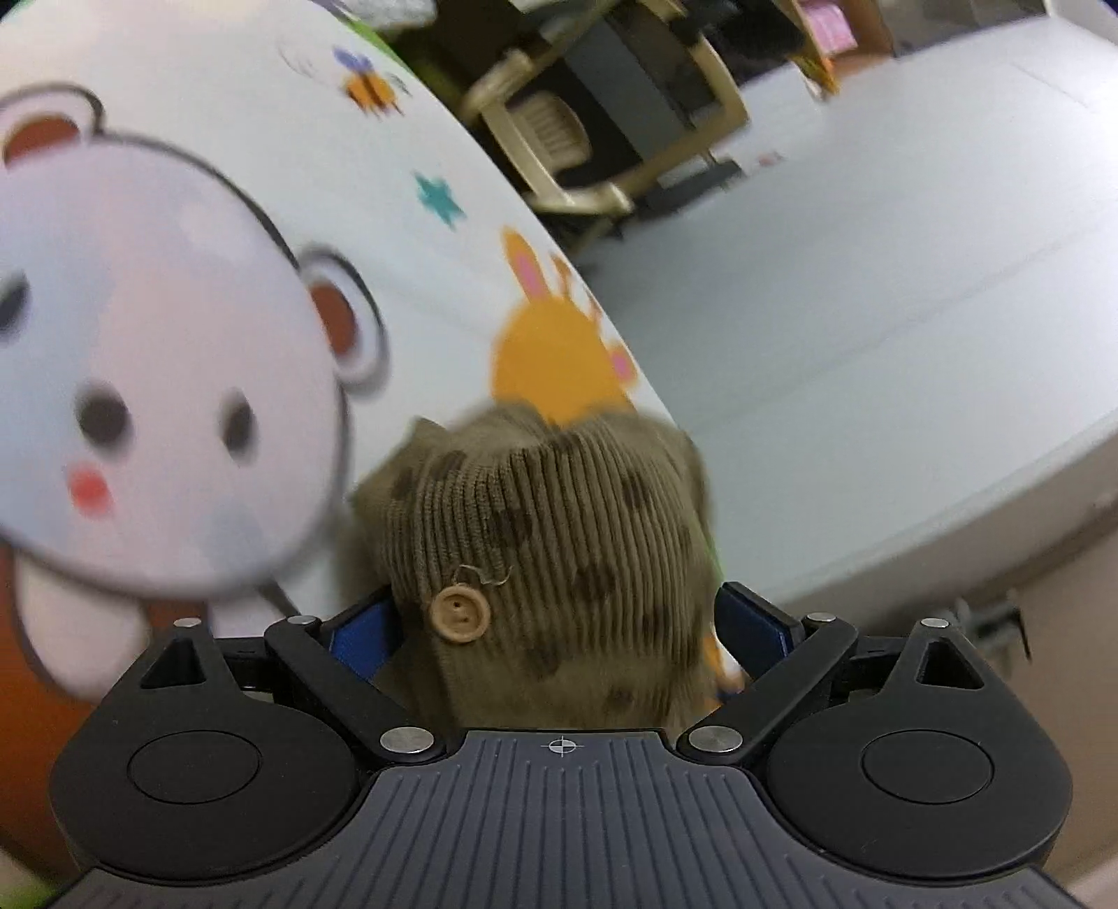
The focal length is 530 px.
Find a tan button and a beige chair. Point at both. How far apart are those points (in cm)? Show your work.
Tan button: at (460, 614), depth ≈ 11.7 cm
Beige chair: at (552, 131), depth ≈ 99.3 cm
Offset across the image ≈ 77.4 cm
Depth offset = 99.3 − 11.7 = 87.6 cm
Distance = √(offset across the image² + depth offset²) = √(77.4² + 87.6²) = 116.9 cm
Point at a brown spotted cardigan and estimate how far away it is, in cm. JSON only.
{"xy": [551, 531], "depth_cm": 12.1}
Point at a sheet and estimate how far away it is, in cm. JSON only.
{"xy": [209, 294], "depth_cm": 14.9}
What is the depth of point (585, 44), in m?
0.95
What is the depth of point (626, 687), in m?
0.12
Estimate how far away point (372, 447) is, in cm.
19.6
